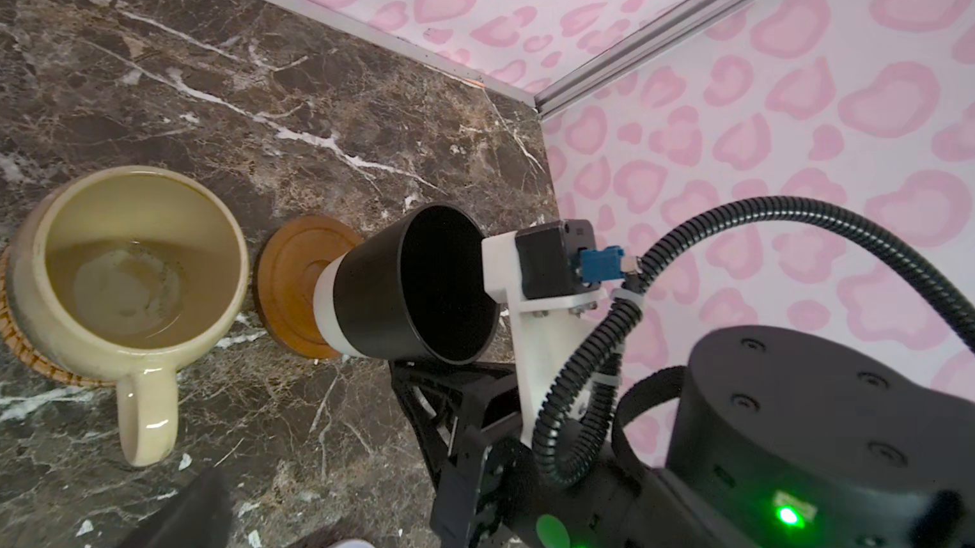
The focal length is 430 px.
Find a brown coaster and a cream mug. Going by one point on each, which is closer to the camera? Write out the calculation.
Brown coaster: pixel (291, 275), depth ~ 33.5 cm
Cream mug: pixel (132, 275), depth ~ 26.7 cm
Compare the depths: 26.7 < 33.5
Closer to the camera: cream mug
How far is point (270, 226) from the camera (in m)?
0.34
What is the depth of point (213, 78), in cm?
34.1
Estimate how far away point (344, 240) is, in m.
0.37
